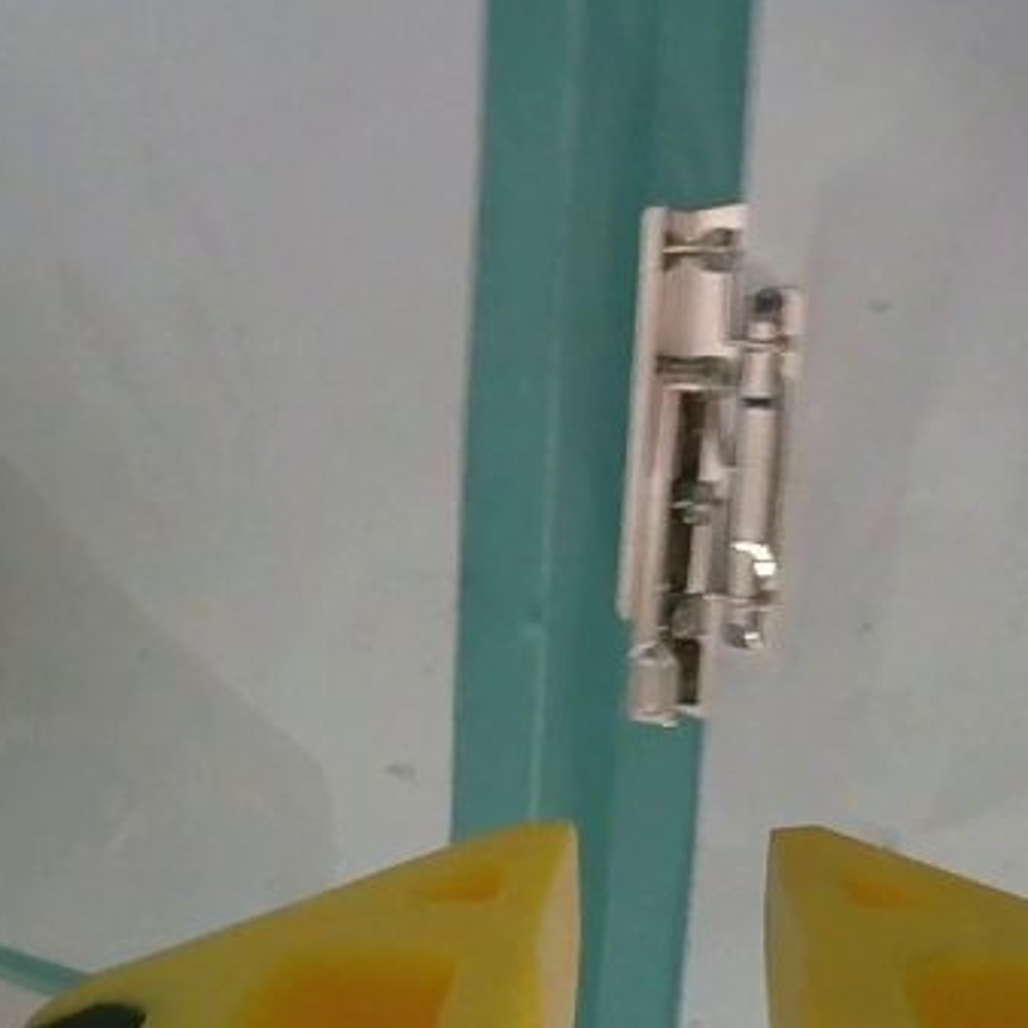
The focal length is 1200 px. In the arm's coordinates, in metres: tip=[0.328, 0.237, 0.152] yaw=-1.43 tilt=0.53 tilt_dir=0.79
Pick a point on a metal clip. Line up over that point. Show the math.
Metal clip: at (710, 457)
Where the gripper would land: (916, 602)
Offset right in the image ≈ -0.040 m
Offset up in the image ≈ 0.026 m
Image right, in the arm's axes = (cos(yaw), sin(yaw)) = (cos(-1.43), sin(-1.43)) = (0.140, -0.990)
Image up, in the arm's axes = (-sin(yaw), cos(yaw)) = (0.990, 0.140)
Move = offset right × image right + offset up × image up = -0.040 × (0.140, -0.990) + 0.026 × (0.990, 0.140) = (0.020, 0.043) m
New position = tip + move = (0.328, 0.237) + (0.020, 0.043) = (0.348, 0.280) m
Distance to move = √(0.020² + 0.043²) = 0.047 m
Lined up to begin with (within 0.02 m)? 0.047 ≥ 0.02, so no
